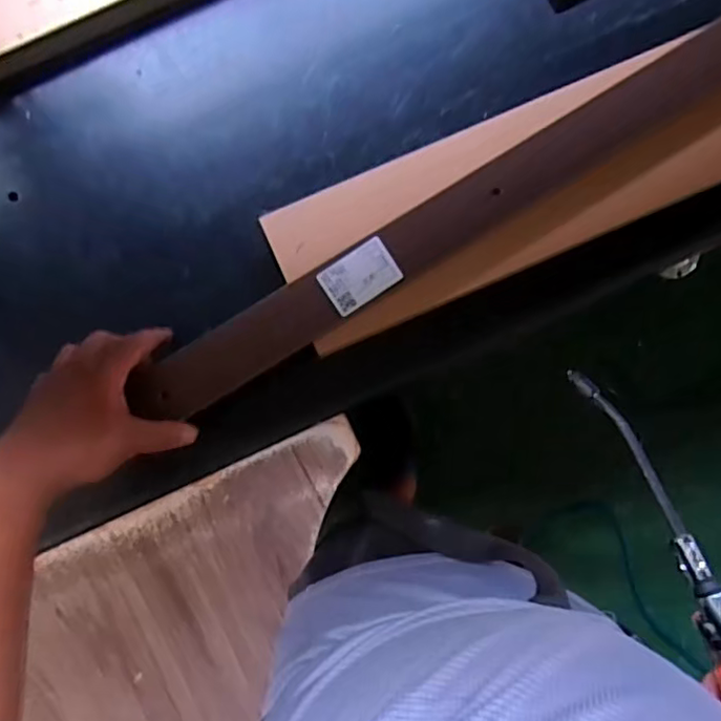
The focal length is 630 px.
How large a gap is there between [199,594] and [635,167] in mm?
534

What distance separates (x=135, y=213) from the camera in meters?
0.574

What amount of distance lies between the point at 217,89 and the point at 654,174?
38.3 cm

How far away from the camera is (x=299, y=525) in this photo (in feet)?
1.861

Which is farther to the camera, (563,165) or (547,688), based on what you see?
(563,165)

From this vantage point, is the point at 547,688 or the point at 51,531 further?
the point at 51,531

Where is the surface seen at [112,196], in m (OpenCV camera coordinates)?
(-0.215, -0.140, 0.573)

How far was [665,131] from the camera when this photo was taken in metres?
0.541

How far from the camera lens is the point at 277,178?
57.5 centimetres

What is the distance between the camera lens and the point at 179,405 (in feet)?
1.721

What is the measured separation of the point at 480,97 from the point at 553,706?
1.617 feet

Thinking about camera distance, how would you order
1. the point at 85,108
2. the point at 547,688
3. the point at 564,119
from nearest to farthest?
the point at 547,688 < the point at 564,119 < the point at 85,108

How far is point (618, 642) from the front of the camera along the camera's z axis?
0.327m

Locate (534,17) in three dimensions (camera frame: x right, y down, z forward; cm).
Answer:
(15.3, -29.6, 57.3)

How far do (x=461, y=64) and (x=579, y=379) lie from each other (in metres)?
0.312

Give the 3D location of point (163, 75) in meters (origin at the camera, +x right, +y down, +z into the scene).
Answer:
(-0.170, -0.245, 0.577)

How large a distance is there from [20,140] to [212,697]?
1.725 feet

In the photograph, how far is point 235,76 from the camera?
579mm

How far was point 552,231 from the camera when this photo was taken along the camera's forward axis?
0.550 m

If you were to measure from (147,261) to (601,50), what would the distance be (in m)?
0.436

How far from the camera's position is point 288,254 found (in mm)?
542

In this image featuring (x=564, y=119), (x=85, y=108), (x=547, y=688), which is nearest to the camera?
(x=547, y=688)
